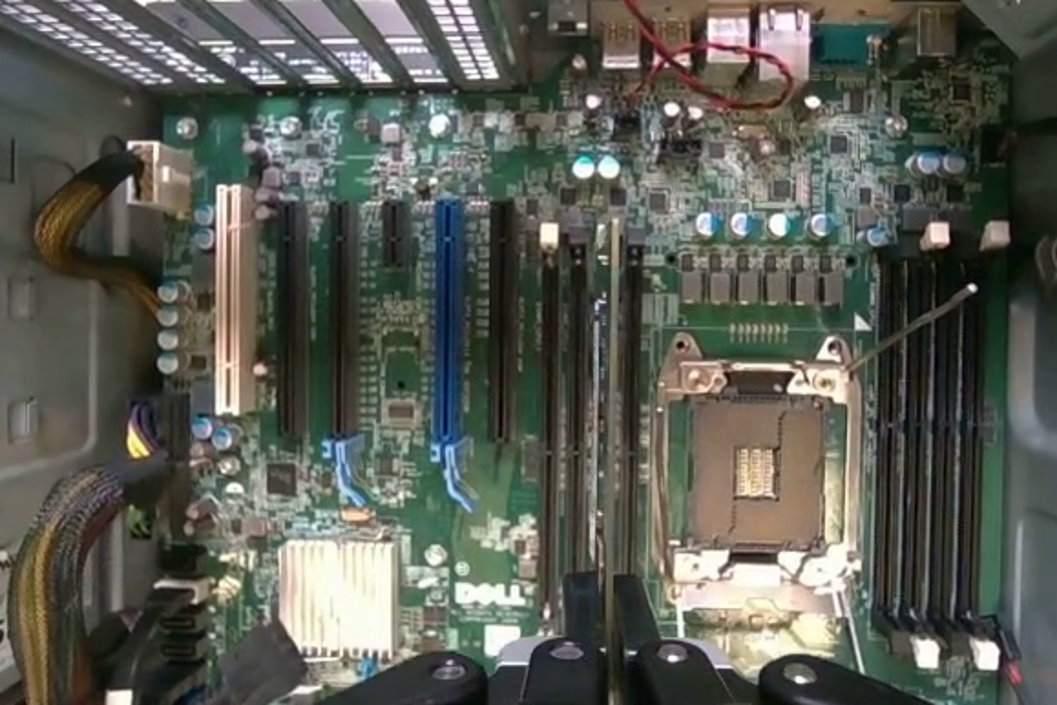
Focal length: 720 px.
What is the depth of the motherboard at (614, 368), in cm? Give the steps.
True size ~ 31.8 cm
Edges: (159, 360), (1004, 375)
Size in pixels = sqrt((1004 - 159)**2 + (375 - 360)**2) = 845 px
Distance from the camera = focal length * true size / size in pixels = 720 * 31.8 / 845 = 27.1 cm
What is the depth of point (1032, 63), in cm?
24.9
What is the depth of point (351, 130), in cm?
27.9
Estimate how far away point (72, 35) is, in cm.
22.0
